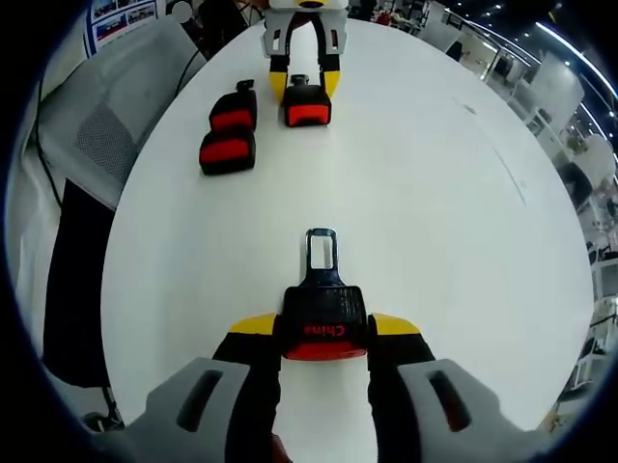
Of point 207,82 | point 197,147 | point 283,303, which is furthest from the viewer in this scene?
point 207,82

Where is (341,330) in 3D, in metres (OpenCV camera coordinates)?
(0.015, 0.055, 0.103)

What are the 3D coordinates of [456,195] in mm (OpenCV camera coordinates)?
(165, -41, 196)

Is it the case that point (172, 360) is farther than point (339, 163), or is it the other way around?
point (339, 163)

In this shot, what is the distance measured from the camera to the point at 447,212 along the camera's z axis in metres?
0.183

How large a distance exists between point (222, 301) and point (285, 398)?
0.082 meters

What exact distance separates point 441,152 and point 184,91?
1.469 ft

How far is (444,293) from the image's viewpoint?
14.5cm

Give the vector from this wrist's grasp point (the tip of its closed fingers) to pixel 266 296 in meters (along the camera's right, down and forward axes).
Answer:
(-0.038, -0.016, 0.009)

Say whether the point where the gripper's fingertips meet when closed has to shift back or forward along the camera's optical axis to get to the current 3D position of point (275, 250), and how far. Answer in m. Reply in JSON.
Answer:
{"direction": "forward", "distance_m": 0.024}

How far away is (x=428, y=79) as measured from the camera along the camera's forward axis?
35.1 cm

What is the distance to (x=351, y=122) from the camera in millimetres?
228

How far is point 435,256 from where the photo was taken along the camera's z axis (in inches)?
6.28

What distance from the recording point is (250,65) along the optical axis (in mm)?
306

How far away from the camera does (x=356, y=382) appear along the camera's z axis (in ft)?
0.365

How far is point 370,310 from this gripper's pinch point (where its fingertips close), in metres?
0.038

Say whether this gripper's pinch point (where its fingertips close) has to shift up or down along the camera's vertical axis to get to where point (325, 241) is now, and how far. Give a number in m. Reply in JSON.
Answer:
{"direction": "up", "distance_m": 0.054}

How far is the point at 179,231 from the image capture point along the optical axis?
5.82 inches

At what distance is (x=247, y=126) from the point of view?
17.8 cm

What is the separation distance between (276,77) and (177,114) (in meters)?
0.171

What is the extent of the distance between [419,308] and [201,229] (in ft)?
0.614

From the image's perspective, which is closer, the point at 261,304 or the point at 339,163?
the point at 261,304

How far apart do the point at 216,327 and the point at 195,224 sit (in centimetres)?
8.6

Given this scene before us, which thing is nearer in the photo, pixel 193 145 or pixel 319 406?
pixel 319 406

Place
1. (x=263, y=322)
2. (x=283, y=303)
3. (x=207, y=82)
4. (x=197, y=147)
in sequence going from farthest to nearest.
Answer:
(x=207, y=82), (x=197, y=147), (x=283, y=303), (x=263, y=322)

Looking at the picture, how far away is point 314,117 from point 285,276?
0.549 ft

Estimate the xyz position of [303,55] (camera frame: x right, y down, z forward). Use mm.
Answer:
(-25, -392, 333)
